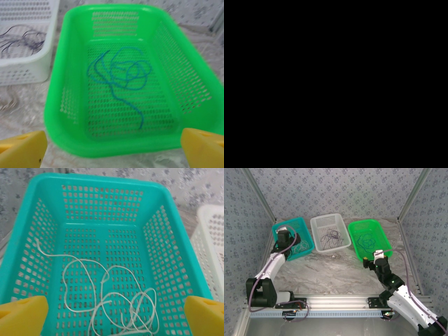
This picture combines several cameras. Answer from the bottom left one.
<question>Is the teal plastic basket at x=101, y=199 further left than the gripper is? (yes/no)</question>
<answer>Yes</answer>
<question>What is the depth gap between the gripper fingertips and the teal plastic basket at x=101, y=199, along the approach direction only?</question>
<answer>24.4 cm</answer>
